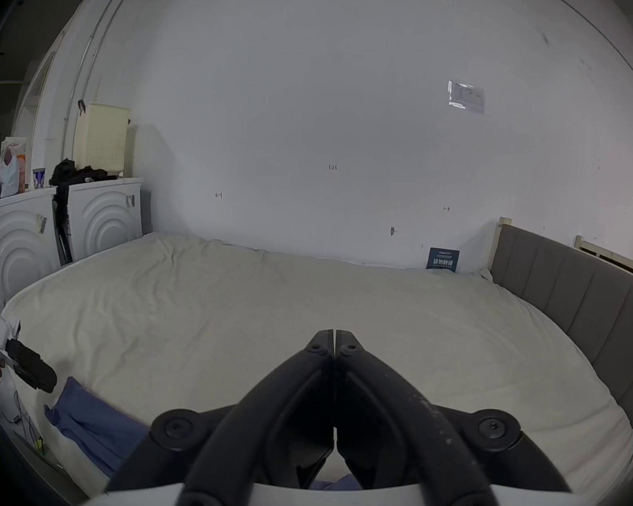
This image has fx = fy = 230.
What's the camera's distance to the point at [360, 134]? (in inches) No need to be exact.
Answer: 39 inches
If I drew a straight line from the point at [297, 97] to the point at [360, 274], how long would it be? (in inches) No need to be exact.
Answer: 37 inches
Based on this photo, what's the distance between the point at [155, 334] and the point at [385, 348]? (in inches) No need to be exact.
Answer: 23 inches
